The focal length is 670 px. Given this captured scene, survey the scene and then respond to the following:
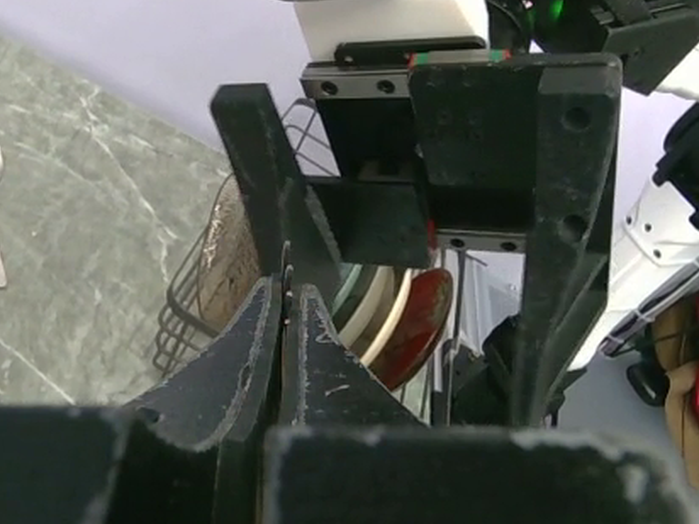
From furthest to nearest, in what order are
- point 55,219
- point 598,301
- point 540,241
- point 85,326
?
point 55,219 → point 85,326 → point 598,301 → point 540,241

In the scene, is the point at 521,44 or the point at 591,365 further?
the point at 591,365

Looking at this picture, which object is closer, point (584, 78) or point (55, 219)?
point (584, 78)

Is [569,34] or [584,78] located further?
[569,34]

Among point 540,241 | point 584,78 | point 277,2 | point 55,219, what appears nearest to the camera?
point 584,78

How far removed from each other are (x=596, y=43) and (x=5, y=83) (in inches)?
25.88

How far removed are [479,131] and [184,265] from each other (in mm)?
503

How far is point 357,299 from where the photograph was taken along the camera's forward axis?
56.4 cm

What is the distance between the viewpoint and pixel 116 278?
611 millimetres

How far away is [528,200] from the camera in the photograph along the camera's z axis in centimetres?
24.4

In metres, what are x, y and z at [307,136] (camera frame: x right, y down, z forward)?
(-0.051, -0.155, 0.812)

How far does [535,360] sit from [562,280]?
0.026 metres

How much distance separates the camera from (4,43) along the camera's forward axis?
0.748m

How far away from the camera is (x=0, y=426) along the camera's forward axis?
0.034 meters

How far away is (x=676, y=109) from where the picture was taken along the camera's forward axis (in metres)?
0.744

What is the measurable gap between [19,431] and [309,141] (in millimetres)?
801

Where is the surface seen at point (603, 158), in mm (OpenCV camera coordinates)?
(70, -29, 185)

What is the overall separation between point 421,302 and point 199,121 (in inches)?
16.36

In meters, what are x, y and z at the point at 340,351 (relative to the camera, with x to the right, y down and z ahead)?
(-0.002, 0.014, 0.103)

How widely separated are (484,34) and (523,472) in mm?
187

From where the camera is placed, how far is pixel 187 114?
2.783ft

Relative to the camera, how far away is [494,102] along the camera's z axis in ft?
0.656

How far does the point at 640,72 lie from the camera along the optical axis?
0.288 metres
